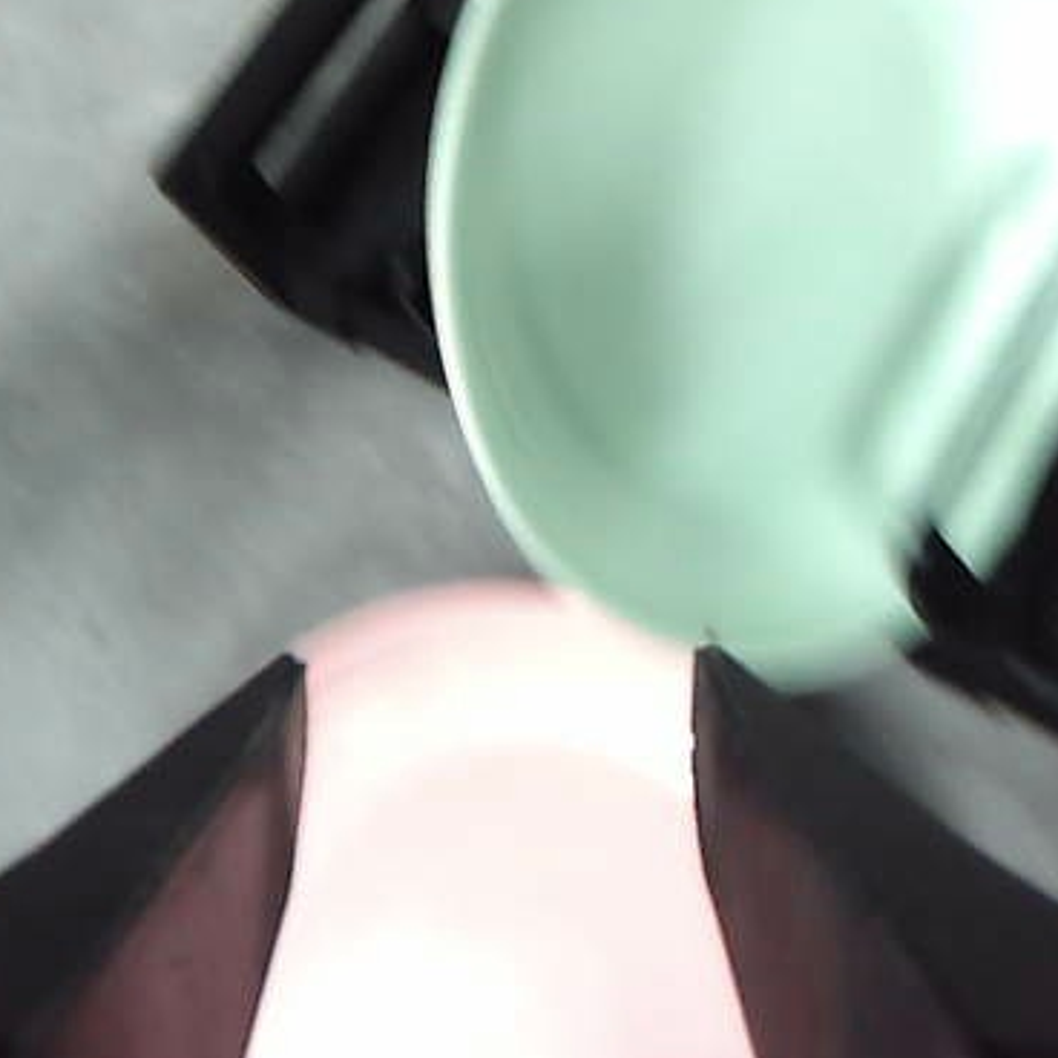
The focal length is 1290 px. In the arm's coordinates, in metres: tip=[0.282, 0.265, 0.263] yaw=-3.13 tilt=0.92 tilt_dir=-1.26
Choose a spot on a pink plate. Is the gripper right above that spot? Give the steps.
Pink plate: at (484, 852)
Where the gripper would land: (830, 932)
Gap right in the picture ≈ -0.087 m
Gap up in the picture ≈ 0.021 m
Picture right, in the arm's axes = (cos(yaw), sin(yaw)) = (cos(-3.13), sin(-3.13)) = (-1.000, -0.012)
Picture up, in the arm's axes = (-sin(yaw), cos(yaw)) = (0.012, -1.000)
Move = gap right × picture right + gap up × picture up = -0.087 × (-1.000, -0.012) + 0.021 × (0.012, -1.000) = (0.087, -0.020) m
Target = tip + move = (0.282, 0.265) + (0.087, -0.020) = (0.369, 0.245) m
Distance to move = √(0.087² + (-0.020)²) = 0.089 m
Lined up (within 0.02 m)? 0.089 ≥ 0.02, so no
